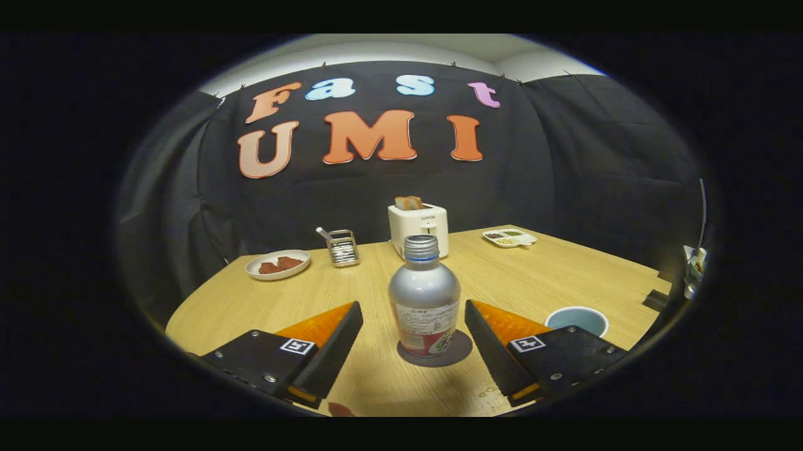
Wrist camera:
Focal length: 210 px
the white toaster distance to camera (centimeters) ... 46.5
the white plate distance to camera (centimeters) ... 47.3
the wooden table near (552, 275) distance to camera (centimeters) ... 32.5
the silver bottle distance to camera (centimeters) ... 15.2
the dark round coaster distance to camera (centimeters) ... 18.7
